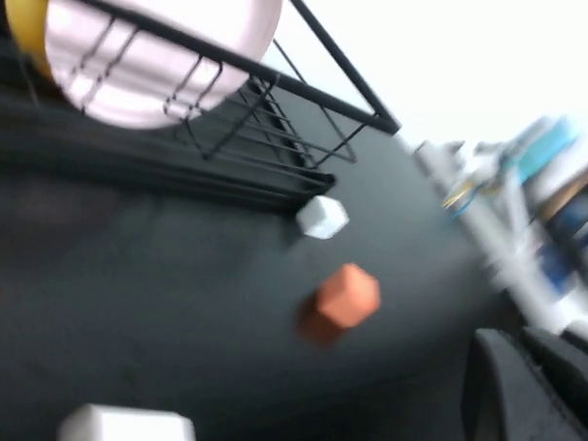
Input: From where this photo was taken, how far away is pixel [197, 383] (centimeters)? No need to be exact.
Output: 37
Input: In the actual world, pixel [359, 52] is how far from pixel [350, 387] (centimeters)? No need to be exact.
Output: 69
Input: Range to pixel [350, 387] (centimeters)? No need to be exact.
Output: 48
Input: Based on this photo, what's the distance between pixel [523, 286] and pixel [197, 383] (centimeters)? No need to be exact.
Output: 100
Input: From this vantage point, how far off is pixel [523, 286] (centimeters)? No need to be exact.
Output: 121
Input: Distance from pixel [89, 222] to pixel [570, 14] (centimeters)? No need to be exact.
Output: 124
